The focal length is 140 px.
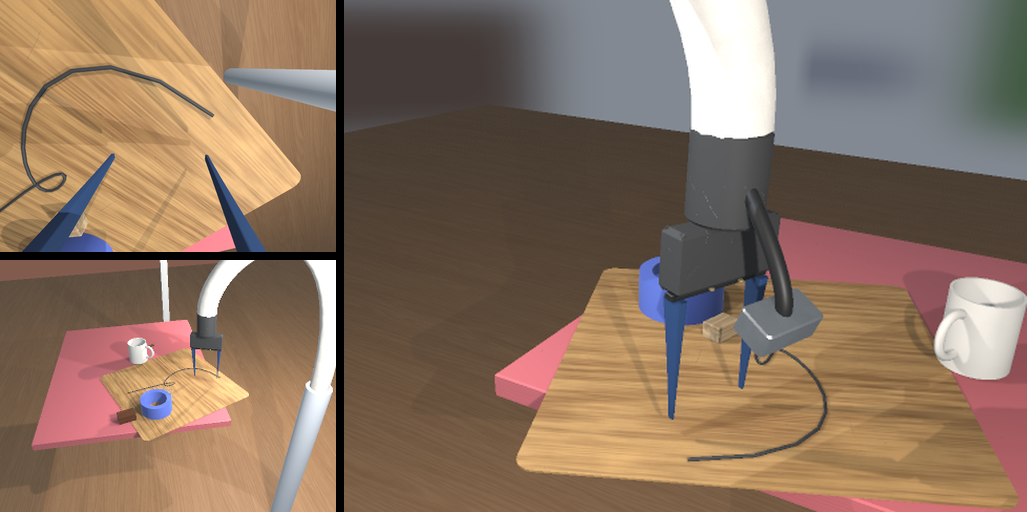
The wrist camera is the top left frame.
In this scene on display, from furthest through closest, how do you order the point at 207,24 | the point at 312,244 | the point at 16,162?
the point at 312,244 > the point at 207,24 > the point at 16,162

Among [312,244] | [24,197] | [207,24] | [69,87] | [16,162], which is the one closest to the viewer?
[69,87]

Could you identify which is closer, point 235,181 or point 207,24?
point 235,181

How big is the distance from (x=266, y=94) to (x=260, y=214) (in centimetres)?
122.5

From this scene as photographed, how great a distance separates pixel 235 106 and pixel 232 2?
93.1cm

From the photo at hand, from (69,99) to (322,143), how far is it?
1614 mm

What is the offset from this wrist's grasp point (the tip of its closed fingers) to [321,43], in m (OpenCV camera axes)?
(0.910, -0.517, 0.687)

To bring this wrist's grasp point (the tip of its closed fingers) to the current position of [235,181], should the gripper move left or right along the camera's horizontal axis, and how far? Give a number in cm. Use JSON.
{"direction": "right", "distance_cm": 9.0}

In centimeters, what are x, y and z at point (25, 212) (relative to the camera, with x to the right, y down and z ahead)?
(-19.6, 12.0, 19.2)

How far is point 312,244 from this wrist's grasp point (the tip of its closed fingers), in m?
2.598

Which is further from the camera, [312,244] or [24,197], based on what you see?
[312,244]

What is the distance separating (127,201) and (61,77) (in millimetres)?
159

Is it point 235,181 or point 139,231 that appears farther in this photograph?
point 139,231

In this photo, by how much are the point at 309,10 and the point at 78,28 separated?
3.928 ft

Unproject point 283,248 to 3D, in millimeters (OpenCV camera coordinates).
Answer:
(1353, 1439, 1636)

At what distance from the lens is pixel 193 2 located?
2.443ft

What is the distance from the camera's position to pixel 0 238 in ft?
0.705

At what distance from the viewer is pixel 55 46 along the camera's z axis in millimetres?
114

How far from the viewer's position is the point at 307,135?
1.057 meters

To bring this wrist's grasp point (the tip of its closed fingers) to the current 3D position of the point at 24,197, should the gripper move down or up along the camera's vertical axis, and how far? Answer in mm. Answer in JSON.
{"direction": "down", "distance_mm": 64}

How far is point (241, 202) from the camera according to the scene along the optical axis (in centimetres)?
18.5

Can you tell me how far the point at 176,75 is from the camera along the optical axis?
0.123 metres

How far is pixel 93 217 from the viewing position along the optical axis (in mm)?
196

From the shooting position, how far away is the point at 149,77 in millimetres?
121

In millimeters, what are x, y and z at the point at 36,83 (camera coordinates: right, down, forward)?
(-118, -38, 125)

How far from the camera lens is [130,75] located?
12.3 centimetres

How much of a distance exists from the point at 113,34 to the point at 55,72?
61 millimetres
